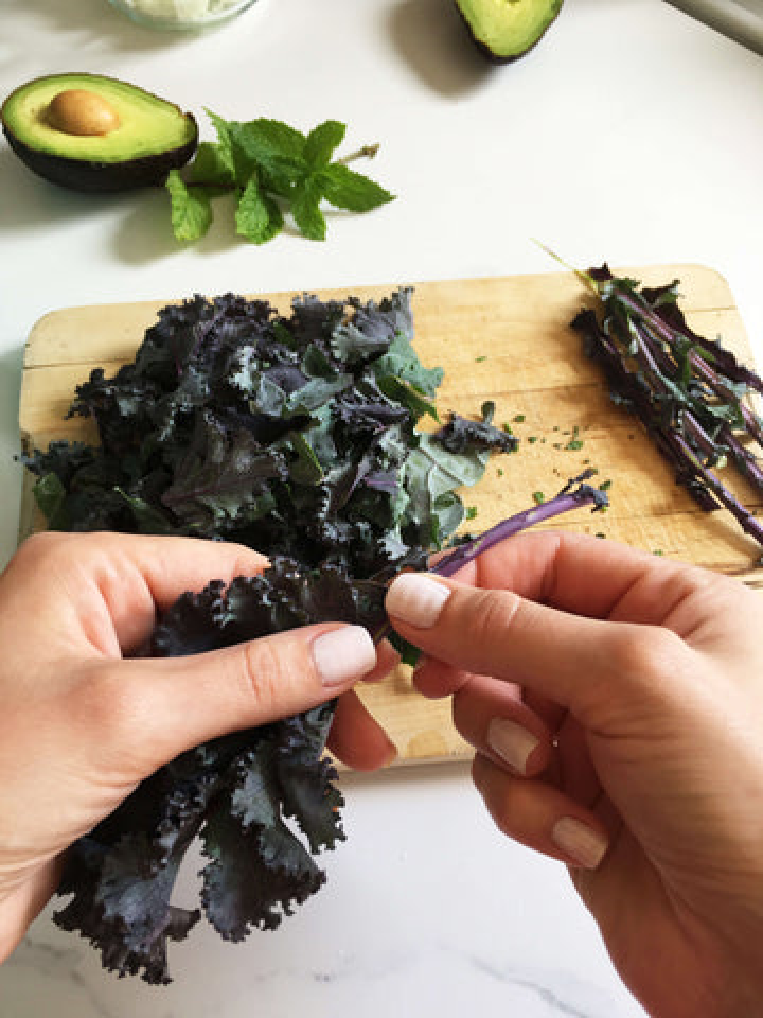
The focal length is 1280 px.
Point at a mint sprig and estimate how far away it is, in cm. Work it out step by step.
Pixel: (270, 179)
Edge pixels: (166, 185), (388, 191)
Size in the image = sqrt((388 - 166)**2 + (191 - 185)**2) = 222 px
True size ~ 10.7 cm
Distance = focal length * true size / size in the image = 1280 * 10.7 / 222 = 61.7 cm
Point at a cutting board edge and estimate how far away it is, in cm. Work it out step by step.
Pixel: (380, 287)
Edge pixels: (30, 331), (723, 274)
Size in the image = sqrt((723 - 30)**2 + (331 - 274)**2) = 695 px
True size ~ 33.1 cm
Distance = focal length * true size / size in the image = 1280 * 33.1 / 695 = 61.0 cm
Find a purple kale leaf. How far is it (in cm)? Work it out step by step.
Pixel: (221, 792)
Edge pixels: (136, 970), (327, 567)
Size in the image = sqrt((327 - 136)**2 + (970 - 567)**2) = 446 px
True size ~ 14.1 cm
Distance = focal length * true size / size in the image = 1280 * 14.1 / 446 = 40.5 cm
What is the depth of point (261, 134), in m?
0.612
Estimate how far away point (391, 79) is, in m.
0.694
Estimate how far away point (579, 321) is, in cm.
59.0
